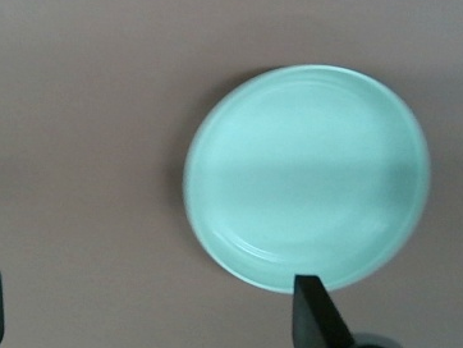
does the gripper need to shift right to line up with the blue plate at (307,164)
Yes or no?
yes
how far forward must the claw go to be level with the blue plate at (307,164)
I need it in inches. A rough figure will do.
Around 10 inches to go.
